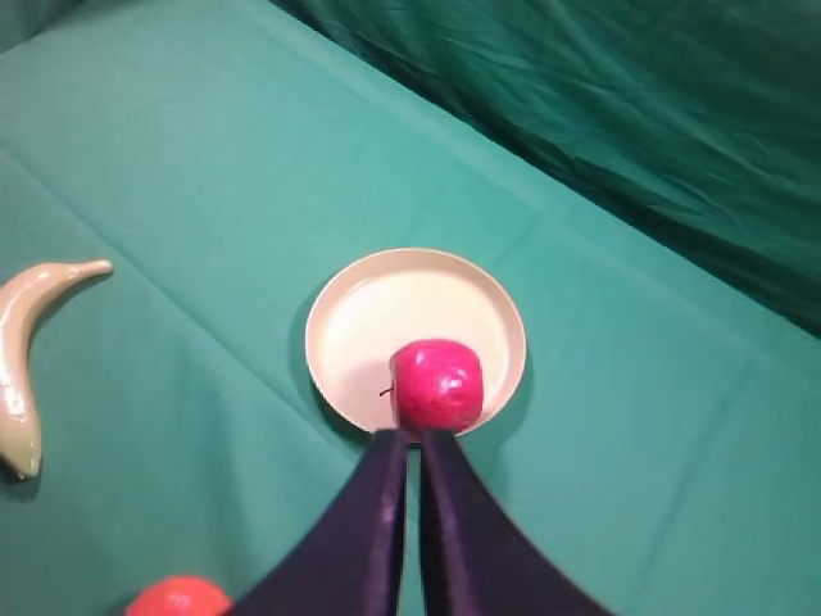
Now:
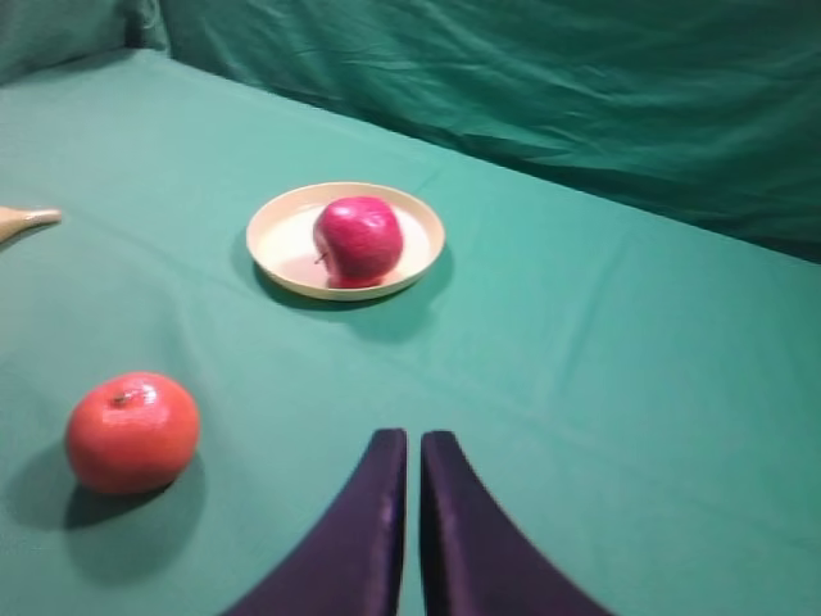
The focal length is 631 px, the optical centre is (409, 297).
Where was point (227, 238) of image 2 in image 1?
[286, 317]
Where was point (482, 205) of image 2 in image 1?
[579, 285]
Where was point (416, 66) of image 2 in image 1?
[529, 66]
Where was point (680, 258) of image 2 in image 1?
[804, 403]
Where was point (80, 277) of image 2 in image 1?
[131, 369]
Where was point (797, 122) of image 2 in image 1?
out of view
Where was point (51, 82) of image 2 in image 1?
[104, 23]
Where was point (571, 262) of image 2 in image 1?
[671, 396]
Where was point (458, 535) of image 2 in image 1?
on the gripper
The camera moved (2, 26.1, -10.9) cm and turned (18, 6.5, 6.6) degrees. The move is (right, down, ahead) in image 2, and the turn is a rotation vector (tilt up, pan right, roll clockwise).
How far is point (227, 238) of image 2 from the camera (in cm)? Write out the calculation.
In image 1: (286, 317)
Lens distortion: small
Corrected for the turn = (286, 317) rotated by (-18, -6.5, -6.6) degrees = (214, 548)
Disparity in y = 548 - 238 = 310 px
Pixels from centre = 548 - 297 = 251 px
Depth = (focal length · move down - pixels from centre · move ahead) / disparity = (631 · 26.1 - 251 · (-10.9)) / 310 = (16469.1 - (-2735.9)) / 310 = 19205 / 310 = 62.0 cm
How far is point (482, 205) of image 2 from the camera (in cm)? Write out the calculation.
In image 1: (579, 285)
Lens distortion: small
Corrected for the turn = (579, 285) rotated by (-18, -6.5, -6.6) degrees = (518, 470)
Disparity in y = 470 - 205 = 265 px
Pixels from centre = 470 - 297 = 173 px
Depth = (focal length · move down - pixels from centre · move ahead) / disparity = (631 · 26.1 - 173 · (-10.9)) / 265 = (16469.1 - (-1885.7)) / 265 = 18354.8 / 265 = 69.3 cm
